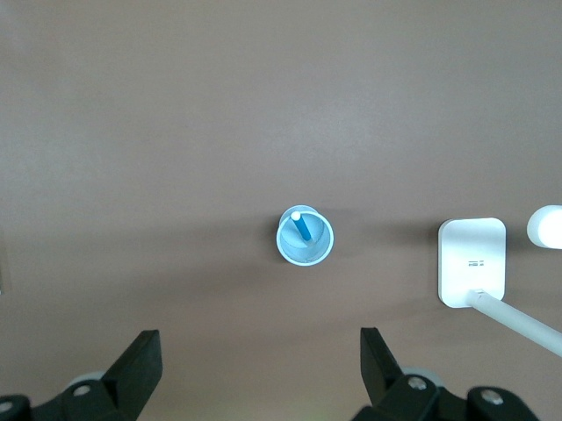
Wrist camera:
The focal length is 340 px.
### In a straight line, how far is the blue cup at column 305, row 235 from the fingertips? Roughly is fine.
About 44 cm straight-line.

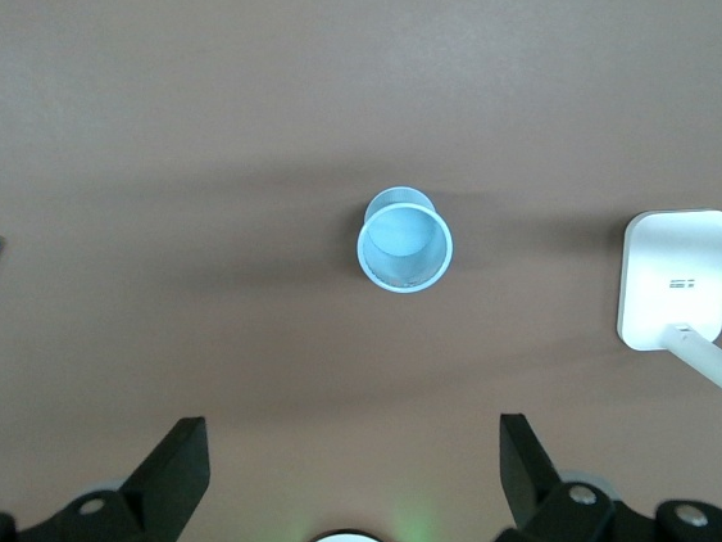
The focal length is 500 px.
### In a straight line, how far is the pale blue cup at column 404, row 239 from the fingertips? Roughly is fine.
About 40 cm straight-line.

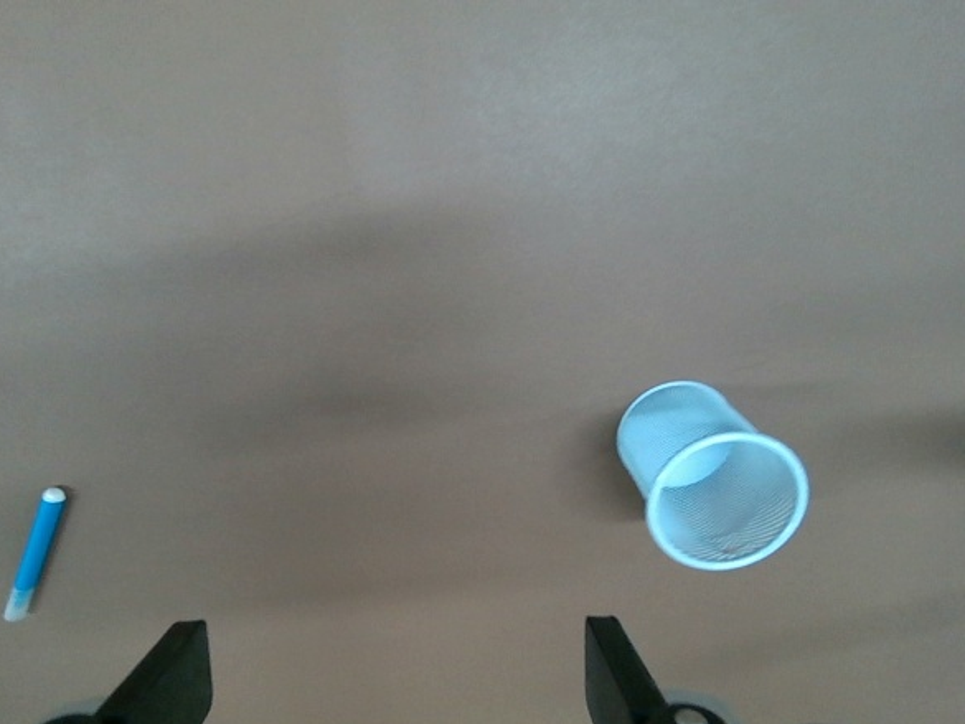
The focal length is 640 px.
### In a straight line, how far is the blue cup at column 713, row 475 from the fingertips? Roughly is fine.
About 35 cm straight-line.

